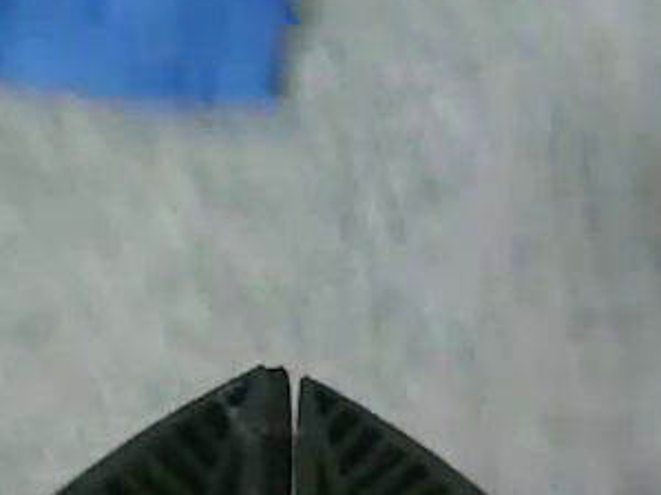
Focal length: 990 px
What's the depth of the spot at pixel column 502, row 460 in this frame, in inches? 9.3 inches.
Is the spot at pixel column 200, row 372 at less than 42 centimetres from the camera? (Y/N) Y.
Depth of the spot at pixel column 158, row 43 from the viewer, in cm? 20.8 centimetres.
